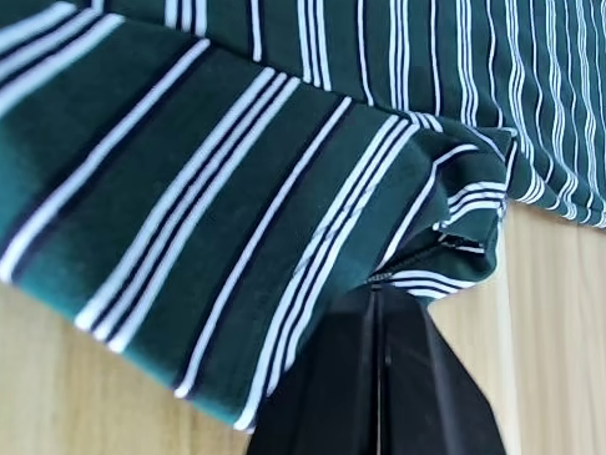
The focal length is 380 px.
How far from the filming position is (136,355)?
87mm

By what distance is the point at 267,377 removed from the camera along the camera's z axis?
0.314 feet

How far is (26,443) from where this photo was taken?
86 millimetres

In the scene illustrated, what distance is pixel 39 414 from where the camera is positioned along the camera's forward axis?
8.8cm

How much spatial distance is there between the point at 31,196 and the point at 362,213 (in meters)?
0.077

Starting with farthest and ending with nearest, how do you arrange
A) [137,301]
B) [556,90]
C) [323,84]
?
1. [556,90]
2. [323,84]
3. [137,301]

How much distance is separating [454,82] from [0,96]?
15.9 cm

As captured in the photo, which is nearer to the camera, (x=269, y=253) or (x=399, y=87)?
(x=269, y=253)

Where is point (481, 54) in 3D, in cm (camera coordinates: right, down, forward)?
(8.8, -8.5, 18.8)

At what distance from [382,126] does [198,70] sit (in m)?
0.055

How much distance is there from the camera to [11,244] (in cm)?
8.2

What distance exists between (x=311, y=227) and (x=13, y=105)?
0.067 m

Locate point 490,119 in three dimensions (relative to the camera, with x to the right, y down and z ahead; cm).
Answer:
(8.9, -5.2, 17.8)

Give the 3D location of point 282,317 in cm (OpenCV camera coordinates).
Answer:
(-0.5, 2.4, 9.9)

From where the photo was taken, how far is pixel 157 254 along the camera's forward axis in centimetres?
9.4

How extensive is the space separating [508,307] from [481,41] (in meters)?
0.132

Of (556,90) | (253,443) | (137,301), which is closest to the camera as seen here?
(253,443)

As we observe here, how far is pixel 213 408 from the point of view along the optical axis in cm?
9.1

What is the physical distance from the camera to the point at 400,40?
0.520 feet

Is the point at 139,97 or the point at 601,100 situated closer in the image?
the point at 139,97

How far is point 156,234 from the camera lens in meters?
0.095

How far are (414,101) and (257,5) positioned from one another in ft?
0.224
